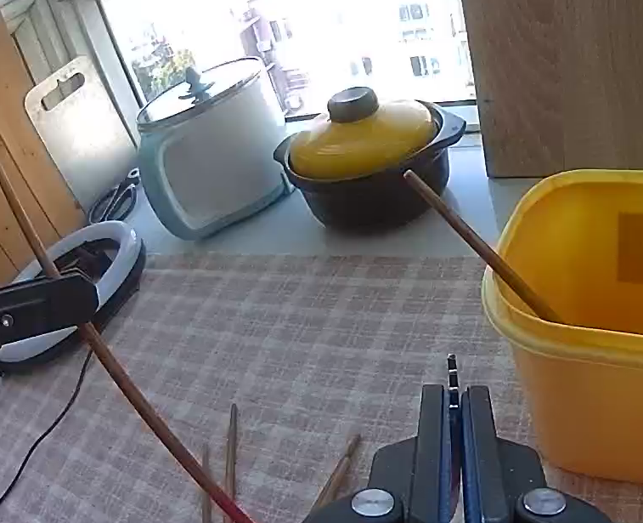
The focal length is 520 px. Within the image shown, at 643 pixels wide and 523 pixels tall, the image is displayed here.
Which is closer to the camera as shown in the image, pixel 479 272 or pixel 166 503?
pixel 166 503

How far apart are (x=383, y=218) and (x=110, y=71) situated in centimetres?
58.8

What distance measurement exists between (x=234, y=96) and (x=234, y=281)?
0.197 metres

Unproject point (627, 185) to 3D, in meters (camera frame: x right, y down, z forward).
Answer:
(0.153, -0.039, 0.231)

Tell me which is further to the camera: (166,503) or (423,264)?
(423,264)

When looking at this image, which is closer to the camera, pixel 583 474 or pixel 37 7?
pixel 583 474

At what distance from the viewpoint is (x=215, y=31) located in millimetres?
708

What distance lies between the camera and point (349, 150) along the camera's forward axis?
1.529 ft

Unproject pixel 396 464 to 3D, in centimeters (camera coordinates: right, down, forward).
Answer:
(1.3, 3.9, 9.4)

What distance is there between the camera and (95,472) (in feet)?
1.289

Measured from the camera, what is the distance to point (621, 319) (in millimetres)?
279

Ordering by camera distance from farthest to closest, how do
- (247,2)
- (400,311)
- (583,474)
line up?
1. (247,2)
2. (400,311)
3. (583,474)

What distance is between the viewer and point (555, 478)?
10.25 inches

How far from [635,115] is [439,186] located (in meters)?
0.203

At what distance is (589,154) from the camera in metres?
0.452

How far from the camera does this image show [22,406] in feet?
1.631

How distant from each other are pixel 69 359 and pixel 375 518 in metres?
0.546

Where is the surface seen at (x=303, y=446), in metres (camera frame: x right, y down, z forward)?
(-0.016, 0.127, 0.347)

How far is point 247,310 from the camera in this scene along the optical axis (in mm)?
482

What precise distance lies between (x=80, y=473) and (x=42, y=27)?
0.677 metres

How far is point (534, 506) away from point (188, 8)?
2.577 feet

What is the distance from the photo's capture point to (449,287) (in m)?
0.414

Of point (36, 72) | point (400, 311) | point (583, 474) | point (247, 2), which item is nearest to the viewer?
point (583, 474)
